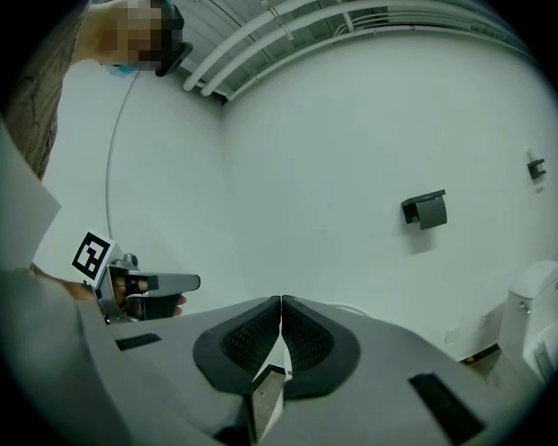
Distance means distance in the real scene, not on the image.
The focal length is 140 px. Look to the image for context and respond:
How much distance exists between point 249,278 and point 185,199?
0.68 metres

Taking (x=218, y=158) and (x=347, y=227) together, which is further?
(x=218, y=158)

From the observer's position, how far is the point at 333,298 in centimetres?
61.7

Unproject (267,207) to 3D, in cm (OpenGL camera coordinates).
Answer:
(-7.1, 9.9, -84.5)

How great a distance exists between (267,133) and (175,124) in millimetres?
716

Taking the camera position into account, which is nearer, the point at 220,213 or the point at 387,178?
the point at 387,178

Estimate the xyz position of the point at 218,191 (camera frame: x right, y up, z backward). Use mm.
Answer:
(-461, 243, -972)

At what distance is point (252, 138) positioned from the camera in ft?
3.11

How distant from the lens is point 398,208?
1.594 feet

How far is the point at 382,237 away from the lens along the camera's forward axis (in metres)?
0.52

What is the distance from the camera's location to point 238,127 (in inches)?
41.16

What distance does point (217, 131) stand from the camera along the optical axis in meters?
1.09

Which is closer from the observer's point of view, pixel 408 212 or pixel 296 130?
pixel 408 212

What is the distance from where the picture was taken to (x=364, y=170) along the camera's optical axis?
567 mm

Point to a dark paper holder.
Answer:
(426, 211)

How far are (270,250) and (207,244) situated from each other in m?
0.40

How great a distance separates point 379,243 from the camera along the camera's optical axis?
1.725 ft

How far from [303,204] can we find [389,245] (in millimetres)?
469
